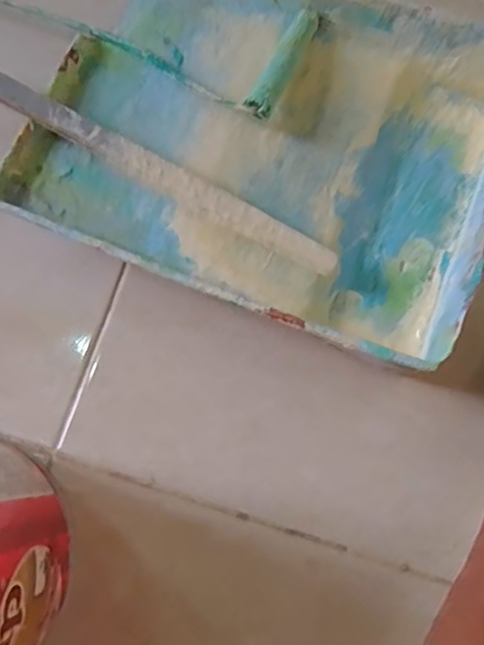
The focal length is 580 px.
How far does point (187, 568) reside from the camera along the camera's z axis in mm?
427

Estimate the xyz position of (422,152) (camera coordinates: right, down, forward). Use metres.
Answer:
(0.158, -0.149, 0.506)

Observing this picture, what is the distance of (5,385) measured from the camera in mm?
465

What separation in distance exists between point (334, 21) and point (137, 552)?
458mm

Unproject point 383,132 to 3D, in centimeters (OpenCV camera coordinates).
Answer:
(12.2, -16.4, 50.0)

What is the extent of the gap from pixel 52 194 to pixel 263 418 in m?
0.241

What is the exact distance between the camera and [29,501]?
35.8 cm

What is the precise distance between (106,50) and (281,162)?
178mm

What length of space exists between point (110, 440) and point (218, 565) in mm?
122

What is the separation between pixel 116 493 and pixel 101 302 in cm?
15.2

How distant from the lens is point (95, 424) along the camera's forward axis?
1.470 feet

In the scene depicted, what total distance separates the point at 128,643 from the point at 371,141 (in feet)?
1.428

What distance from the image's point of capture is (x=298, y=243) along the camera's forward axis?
1.464ft

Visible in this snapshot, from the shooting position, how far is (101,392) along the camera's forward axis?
1.491 ft

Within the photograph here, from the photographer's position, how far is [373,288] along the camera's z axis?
18.68 inches

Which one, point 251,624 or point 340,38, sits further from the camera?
point 340,38

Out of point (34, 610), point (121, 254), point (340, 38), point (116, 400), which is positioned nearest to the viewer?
point (34, 610)

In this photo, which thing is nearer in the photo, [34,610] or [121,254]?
[34,610]

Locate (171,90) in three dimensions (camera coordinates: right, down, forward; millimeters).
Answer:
(-60, -197, 488)

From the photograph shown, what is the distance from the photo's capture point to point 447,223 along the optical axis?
0.488 metres

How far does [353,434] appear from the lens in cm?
44.2

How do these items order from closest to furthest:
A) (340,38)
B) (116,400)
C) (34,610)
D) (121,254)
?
(34,610) → (121,254) → (116,400) → (340,38)

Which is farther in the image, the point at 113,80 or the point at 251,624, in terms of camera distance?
the point at 113,80
